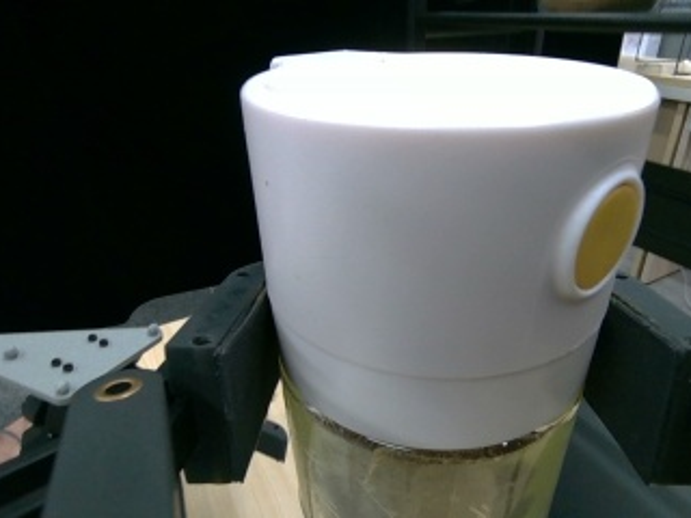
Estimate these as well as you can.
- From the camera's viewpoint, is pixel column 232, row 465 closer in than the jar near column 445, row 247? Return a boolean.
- False
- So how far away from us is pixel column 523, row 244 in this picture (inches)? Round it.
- 2 inches.
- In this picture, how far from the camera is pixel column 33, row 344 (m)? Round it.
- 0.23 metres.
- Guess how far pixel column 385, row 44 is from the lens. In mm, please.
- 1305 millimetres.
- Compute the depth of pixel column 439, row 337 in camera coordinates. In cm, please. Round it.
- 6 centimetres.
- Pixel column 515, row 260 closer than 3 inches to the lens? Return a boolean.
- True
